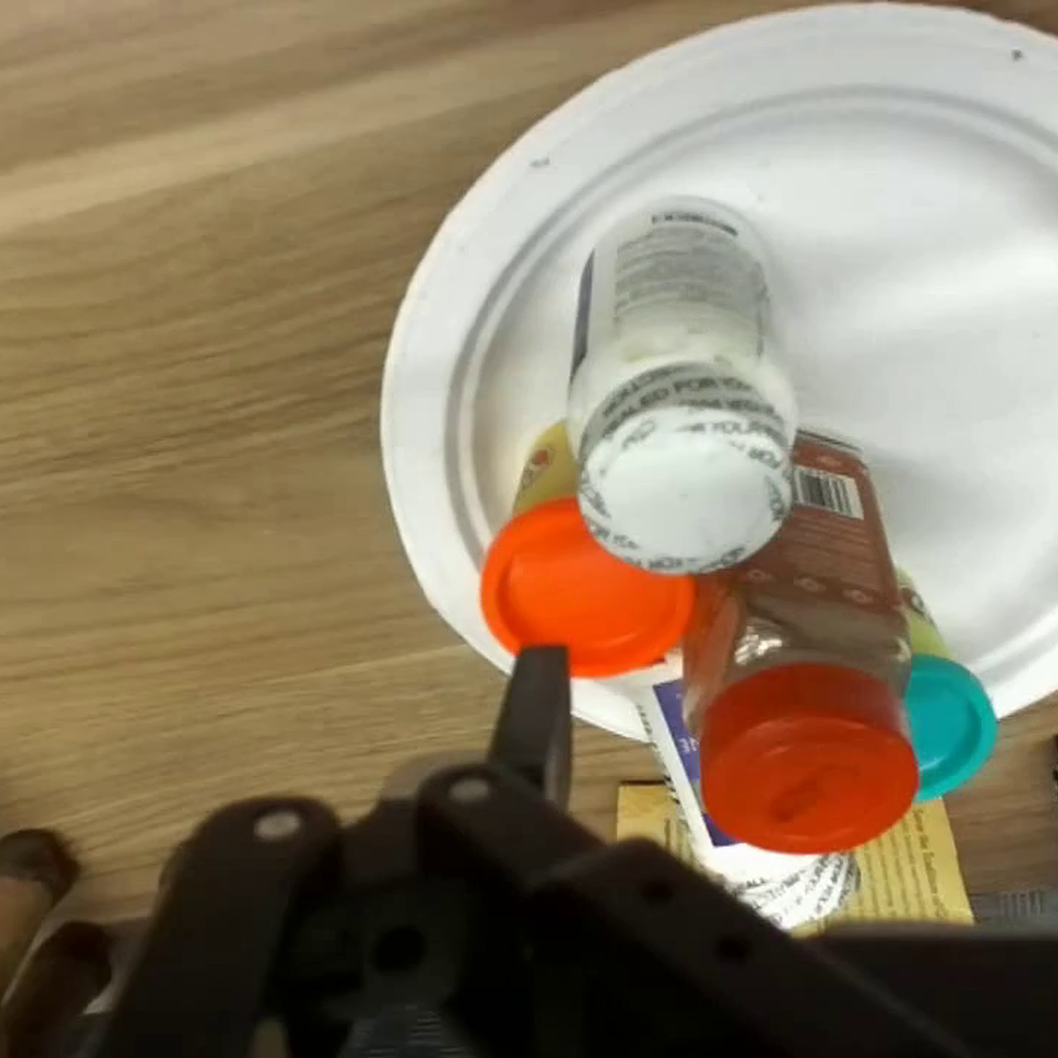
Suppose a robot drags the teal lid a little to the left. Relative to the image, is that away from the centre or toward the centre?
toward the centre
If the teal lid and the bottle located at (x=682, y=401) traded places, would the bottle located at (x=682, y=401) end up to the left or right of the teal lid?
right
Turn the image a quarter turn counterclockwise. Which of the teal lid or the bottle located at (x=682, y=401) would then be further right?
the teal lid
